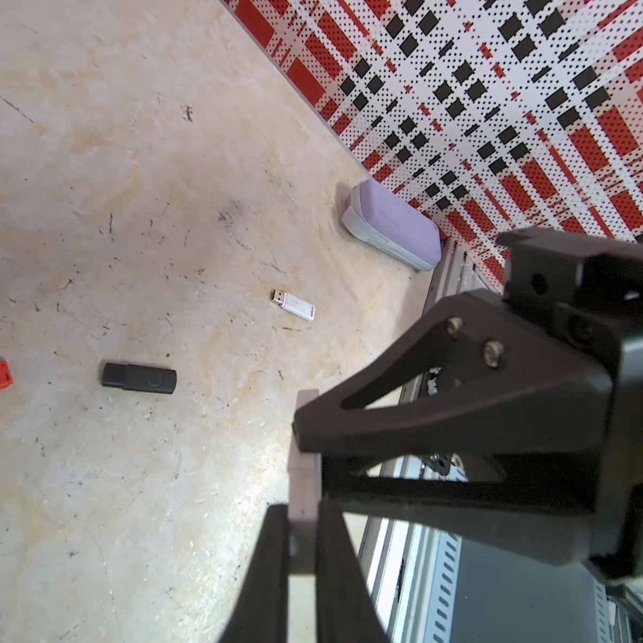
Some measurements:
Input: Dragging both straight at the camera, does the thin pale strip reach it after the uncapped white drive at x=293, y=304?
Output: no
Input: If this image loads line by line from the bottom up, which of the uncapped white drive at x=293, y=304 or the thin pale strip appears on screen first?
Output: the thin pale strip
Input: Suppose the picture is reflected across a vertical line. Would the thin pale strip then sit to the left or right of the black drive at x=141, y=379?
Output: left
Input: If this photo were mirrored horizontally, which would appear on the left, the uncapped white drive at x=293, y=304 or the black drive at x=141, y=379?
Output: the uncapped white drive
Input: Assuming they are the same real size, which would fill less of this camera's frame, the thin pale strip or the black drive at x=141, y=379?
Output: the black drive
